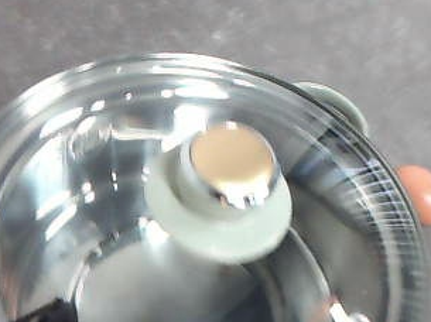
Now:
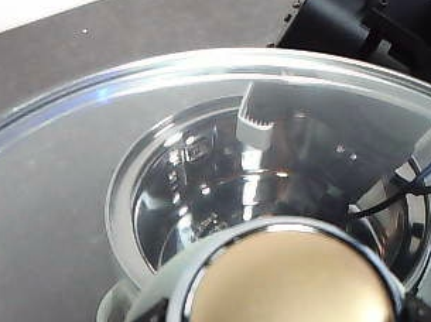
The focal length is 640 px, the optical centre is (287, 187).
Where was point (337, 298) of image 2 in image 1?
moved
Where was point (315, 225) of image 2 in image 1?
moved
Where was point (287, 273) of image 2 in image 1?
moved
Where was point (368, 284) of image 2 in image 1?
moved
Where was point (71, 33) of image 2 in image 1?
out of view
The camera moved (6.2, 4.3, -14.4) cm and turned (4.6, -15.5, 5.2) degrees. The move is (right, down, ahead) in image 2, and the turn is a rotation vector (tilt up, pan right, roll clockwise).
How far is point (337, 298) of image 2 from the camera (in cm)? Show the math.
Match in image 1: it moved, so can't triangulate
Estimated depth: about 11.2 cm
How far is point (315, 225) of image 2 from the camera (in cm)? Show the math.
Match in image 1: it moved, so can't triangulate
Estimated depth: about 12.0 cm
